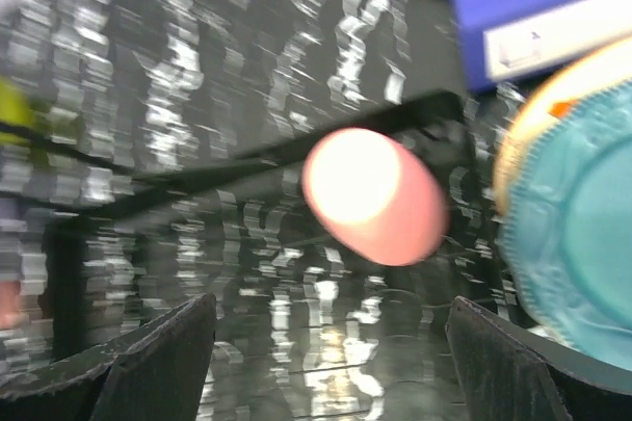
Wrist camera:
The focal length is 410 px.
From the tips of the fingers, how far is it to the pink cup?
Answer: 66 mm from the fingertips.
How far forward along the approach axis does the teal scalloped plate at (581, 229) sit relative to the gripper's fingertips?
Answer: 101 mm along the approach axis.
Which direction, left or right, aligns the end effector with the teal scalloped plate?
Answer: Right, judging by the image.
